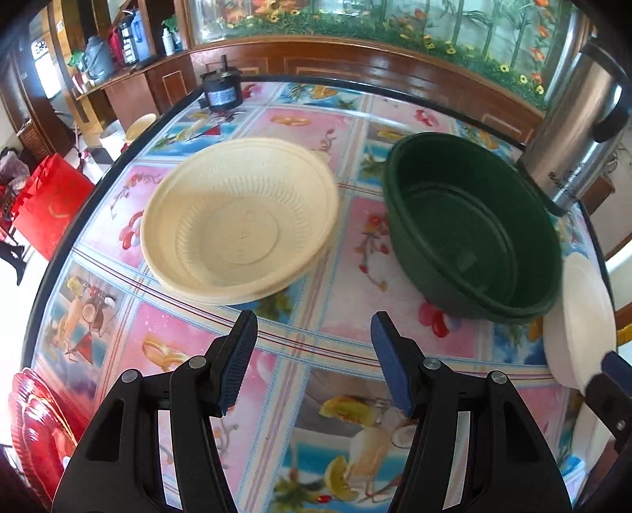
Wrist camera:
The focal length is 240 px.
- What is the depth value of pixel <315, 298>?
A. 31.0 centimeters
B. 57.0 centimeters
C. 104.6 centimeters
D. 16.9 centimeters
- D
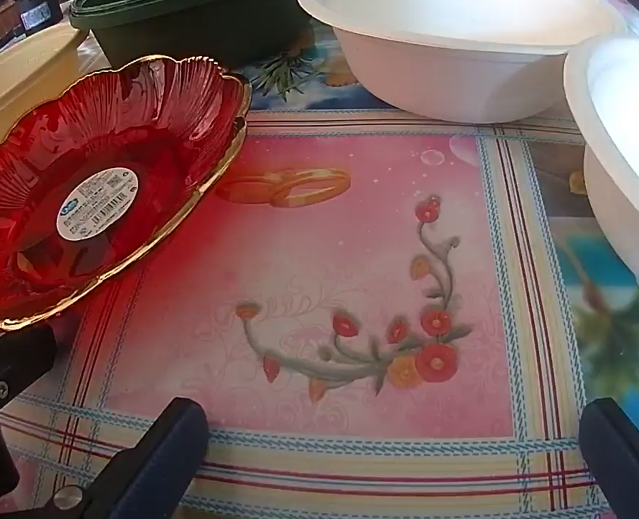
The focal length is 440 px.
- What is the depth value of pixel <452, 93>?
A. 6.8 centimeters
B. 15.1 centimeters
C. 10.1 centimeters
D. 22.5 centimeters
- B
